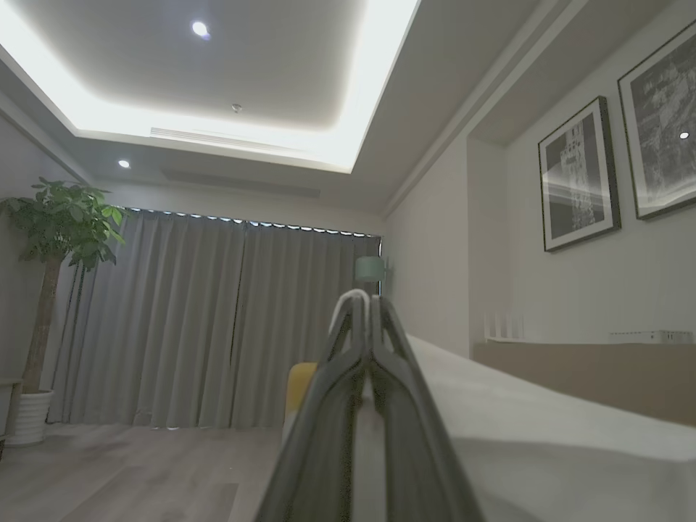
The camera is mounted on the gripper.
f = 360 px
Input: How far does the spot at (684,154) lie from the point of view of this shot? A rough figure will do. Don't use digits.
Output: One hundred twelve centimetres
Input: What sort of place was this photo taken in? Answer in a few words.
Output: An indoor room with closed curtains
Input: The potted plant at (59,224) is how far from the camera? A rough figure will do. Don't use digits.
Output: Two hundred sixty-five centimetres
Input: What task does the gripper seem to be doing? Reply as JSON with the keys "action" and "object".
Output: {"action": "holding up", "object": "white cloth"}
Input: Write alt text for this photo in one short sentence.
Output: A gripper pinches white fabric in a room with grey curtains, a tall potted plant and framed pictures.
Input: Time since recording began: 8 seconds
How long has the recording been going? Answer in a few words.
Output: 8 seconds
